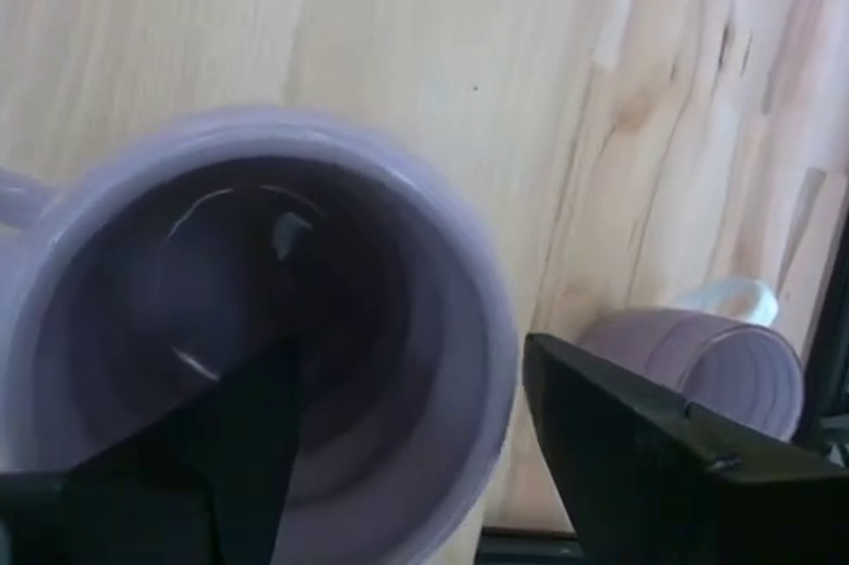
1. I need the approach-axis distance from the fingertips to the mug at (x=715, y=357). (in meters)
Roughly 0.160 m ahead of the tips.
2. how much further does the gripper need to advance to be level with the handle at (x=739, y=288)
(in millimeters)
283 mm.
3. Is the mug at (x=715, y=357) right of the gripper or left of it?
Right!
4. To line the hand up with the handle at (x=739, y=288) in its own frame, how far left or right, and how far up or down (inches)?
You'd move 10.7 in right and 4.3 in down.
